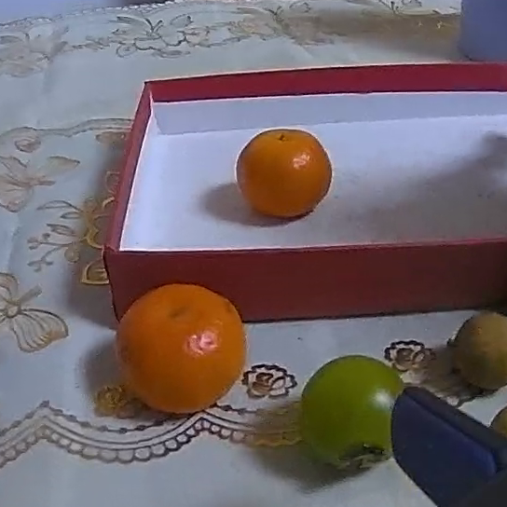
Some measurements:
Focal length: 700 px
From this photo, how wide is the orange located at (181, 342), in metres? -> It's about 0.04m across.
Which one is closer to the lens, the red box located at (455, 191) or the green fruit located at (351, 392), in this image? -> The nearer one is the green fruit.
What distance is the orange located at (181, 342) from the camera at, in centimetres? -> Somewhere near 22cm.
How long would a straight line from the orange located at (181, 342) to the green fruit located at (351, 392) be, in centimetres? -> About 6cm apart.
